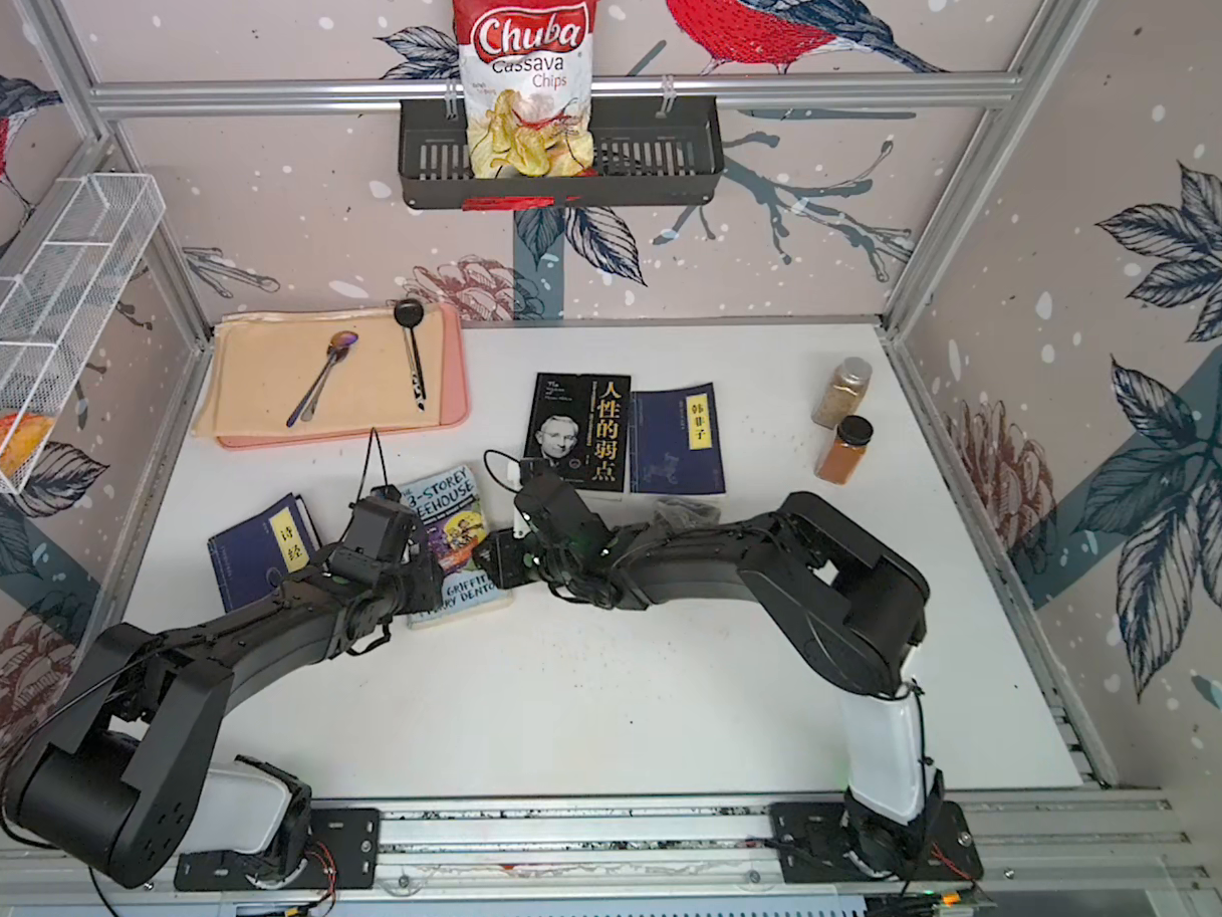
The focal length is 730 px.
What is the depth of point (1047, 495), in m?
0.94
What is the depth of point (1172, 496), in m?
0.76
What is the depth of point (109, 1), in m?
0.88
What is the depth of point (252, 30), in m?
0.91
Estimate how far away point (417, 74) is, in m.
0.97
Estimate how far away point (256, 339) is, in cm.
121.1
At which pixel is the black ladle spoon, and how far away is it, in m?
(409, 313), 1.230 m
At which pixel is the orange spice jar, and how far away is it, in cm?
(839, 461), 99.5 cm
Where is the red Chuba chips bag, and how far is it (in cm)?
(524, 38), 83.0 cm
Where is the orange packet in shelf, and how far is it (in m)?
(17, 439), 0.672 m
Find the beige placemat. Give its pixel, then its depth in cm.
(311, 371), 116.8 cm
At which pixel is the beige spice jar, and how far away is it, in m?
(842, 392), 1.034 m
